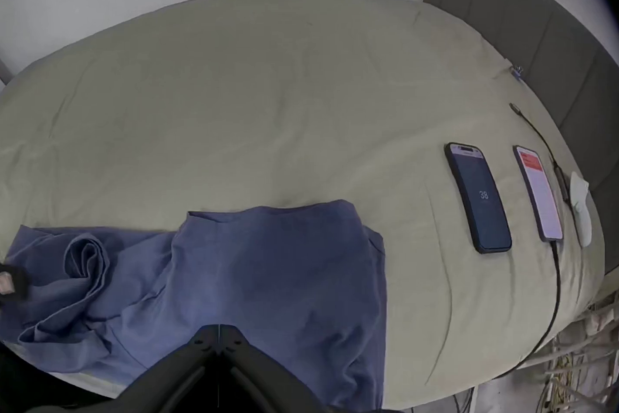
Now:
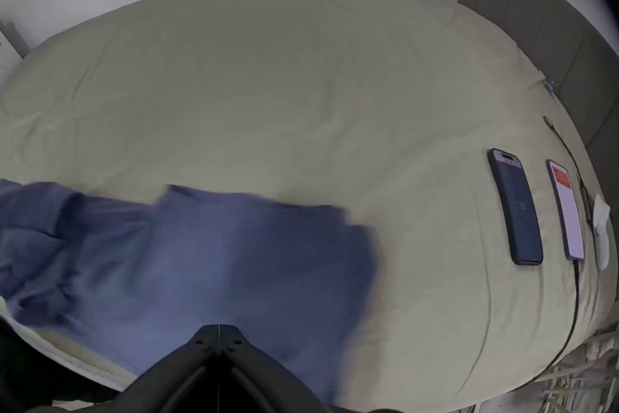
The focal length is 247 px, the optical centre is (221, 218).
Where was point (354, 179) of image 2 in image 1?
[311, 185]
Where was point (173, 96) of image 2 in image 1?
[144, 121]
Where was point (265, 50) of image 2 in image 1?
[228, 68]
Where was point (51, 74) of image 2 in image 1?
[32, 103]
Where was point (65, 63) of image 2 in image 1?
[45, 90]
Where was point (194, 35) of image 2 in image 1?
[163, 58]
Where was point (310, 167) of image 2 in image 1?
[269, 178]
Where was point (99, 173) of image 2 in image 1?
[80, 198]
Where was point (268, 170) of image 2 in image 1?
[230, 184]
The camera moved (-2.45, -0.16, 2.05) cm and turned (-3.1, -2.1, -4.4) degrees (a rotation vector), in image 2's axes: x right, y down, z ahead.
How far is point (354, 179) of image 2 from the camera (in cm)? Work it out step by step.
Match in image 1: (311, 185)
Lens distortion: too large to triangulate
Depth: about 21.4 cm
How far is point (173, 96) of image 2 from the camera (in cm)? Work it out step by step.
Match in image 1: (144, 121)
Lens distortion: too large to triangulate
Depth: about 31.5 cm
